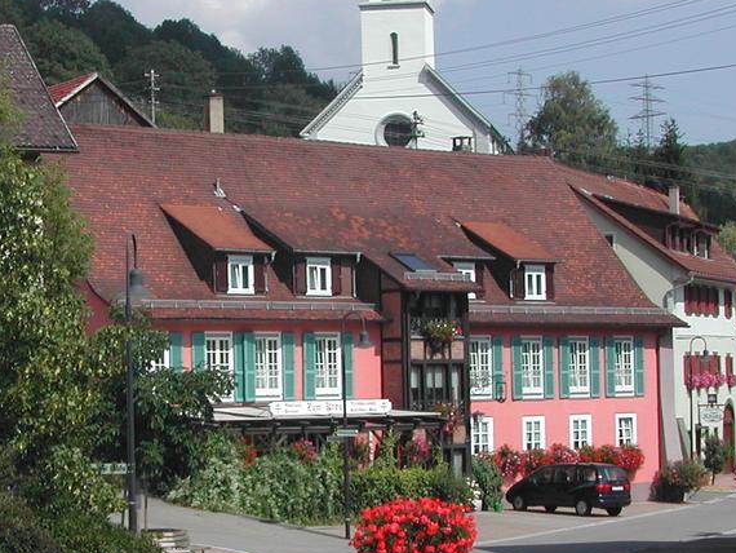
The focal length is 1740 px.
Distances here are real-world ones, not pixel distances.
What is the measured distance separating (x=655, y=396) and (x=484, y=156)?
11.2 m

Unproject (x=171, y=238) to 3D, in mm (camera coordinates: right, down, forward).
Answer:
(-6007, -1167, 52761)

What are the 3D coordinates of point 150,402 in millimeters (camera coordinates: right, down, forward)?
(-5301, 3074, 42061)

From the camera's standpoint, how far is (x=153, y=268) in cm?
5093

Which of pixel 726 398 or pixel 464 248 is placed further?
pixel 726 398

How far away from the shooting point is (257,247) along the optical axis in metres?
52.9

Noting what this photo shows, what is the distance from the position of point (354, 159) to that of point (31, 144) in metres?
28.6

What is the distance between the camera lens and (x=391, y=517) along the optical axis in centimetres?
1513

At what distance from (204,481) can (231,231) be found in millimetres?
10167

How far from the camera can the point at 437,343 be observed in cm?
5557

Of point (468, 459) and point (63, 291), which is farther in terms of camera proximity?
point (468, 459)

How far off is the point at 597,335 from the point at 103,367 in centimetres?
4590

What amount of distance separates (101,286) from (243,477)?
6.83 meters

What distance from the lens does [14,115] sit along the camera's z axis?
26784mm

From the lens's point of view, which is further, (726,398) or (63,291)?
(726,398)

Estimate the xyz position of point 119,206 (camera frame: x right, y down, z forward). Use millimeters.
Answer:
(-7590, -2158, 52698)

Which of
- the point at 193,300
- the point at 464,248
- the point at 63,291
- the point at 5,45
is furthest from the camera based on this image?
the point at 464,248

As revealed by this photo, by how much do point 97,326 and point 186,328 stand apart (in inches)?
143

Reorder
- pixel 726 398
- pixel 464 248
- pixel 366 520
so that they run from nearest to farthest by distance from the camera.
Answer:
pixel 366 520
pixel 464 248
pixel 726 398

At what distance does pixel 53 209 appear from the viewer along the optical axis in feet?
70.6

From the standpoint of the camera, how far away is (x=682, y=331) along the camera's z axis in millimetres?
68374

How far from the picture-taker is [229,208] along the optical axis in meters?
55.6

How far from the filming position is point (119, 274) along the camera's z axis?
163ft
